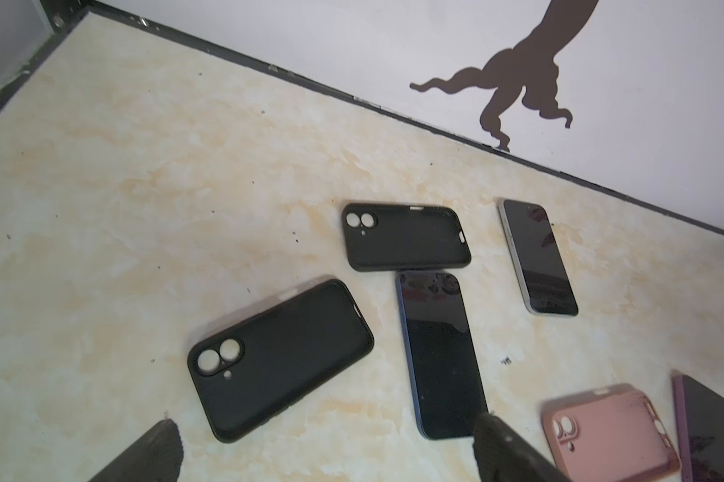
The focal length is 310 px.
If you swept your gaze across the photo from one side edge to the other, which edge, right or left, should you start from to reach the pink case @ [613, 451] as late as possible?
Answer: left
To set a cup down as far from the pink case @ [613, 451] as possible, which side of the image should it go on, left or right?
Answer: left
